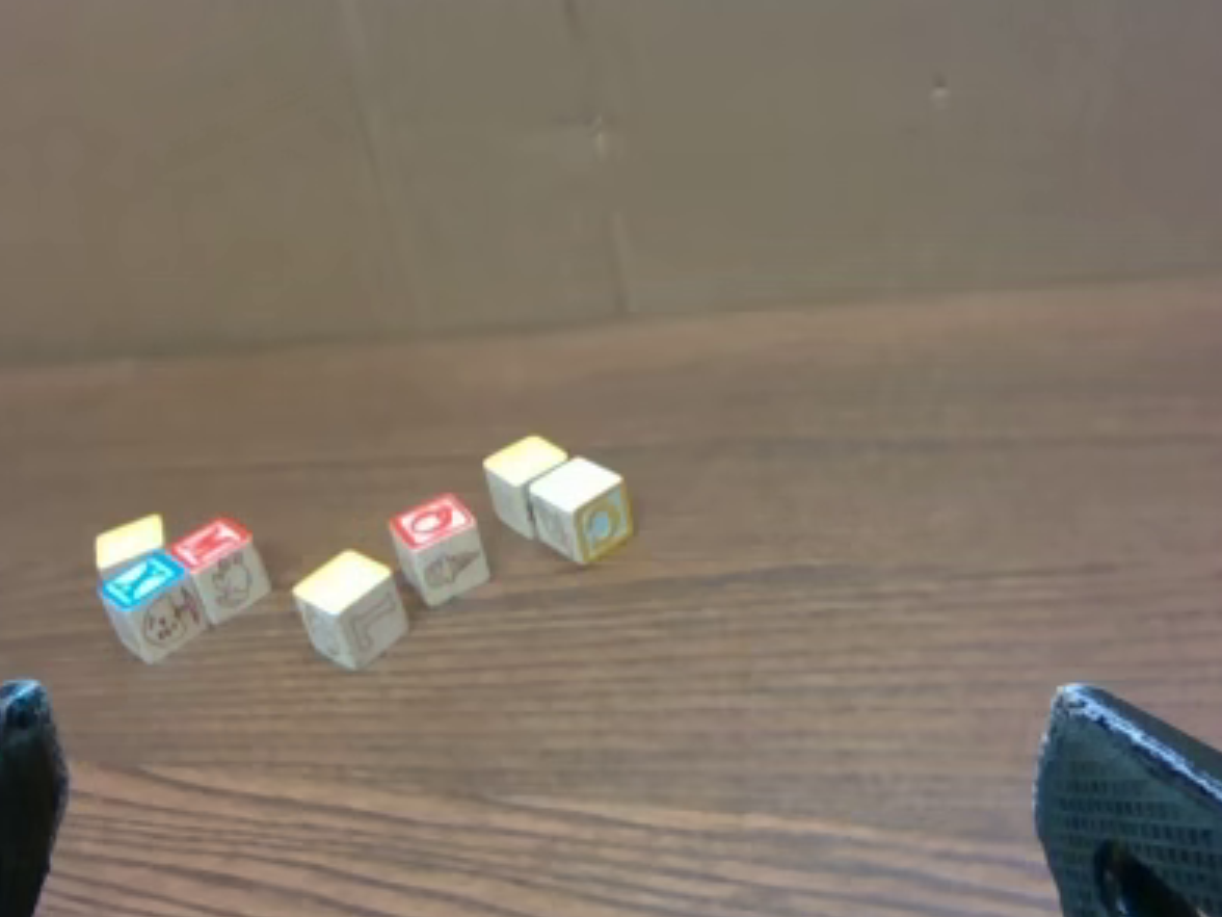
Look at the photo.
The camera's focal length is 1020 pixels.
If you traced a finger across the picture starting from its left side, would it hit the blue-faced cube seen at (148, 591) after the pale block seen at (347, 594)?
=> No.
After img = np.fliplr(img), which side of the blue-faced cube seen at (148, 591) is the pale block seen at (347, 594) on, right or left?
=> Left.
